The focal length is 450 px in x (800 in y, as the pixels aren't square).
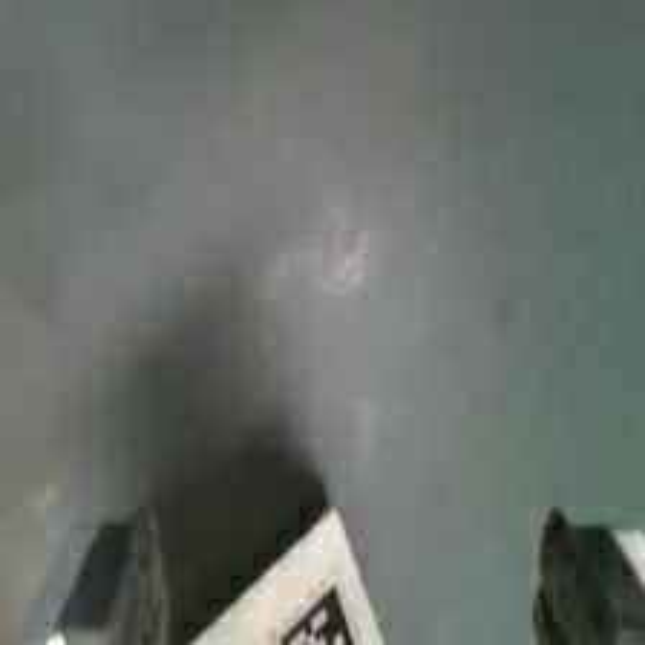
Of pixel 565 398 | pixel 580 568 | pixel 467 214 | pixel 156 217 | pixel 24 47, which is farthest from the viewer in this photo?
pixel 565 398

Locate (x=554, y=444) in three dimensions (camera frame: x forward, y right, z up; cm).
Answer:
(22.2, 11.0, -3.5)

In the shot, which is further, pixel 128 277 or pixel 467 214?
pixel 467 214

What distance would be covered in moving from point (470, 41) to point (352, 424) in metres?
0.08

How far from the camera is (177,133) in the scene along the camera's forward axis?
0.11 meters

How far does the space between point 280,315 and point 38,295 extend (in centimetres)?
6.3

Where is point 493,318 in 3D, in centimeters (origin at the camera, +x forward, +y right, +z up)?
(18.0, 6.6, 0.0)

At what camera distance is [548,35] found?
0.507 feet

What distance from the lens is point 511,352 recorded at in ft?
0.62

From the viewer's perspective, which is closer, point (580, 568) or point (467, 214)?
point (580, 568)

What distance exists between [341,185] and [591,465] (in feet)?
0.60

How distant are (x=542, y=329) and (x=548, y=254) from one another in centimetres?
2.1

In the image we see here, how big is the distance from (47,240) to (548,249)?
17.2 cm

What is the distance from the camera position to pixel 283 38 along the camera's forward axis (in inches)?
4.68

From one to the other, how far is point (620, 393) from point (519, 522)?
0.216 feet

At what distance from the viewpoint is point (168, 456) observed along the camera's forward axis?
0.450ft

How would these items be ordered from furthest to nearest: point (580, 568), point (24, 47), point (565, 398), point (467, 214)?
point (565, 398) → point (467, 214) → point (24, 47) → point (580, 568)

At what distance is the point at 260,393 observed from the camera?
0.475 ft

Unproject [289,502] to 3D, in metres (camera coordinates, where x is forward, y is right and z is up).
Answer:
(0.162, -0.013, -0.037)

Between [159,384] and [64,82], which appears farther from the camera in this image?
[159,384]

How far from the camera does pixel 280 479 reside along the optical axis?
157 mm

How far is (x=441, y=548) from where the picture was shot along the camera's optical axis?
0.21 m

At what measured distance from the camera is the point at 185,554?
149 millimetres
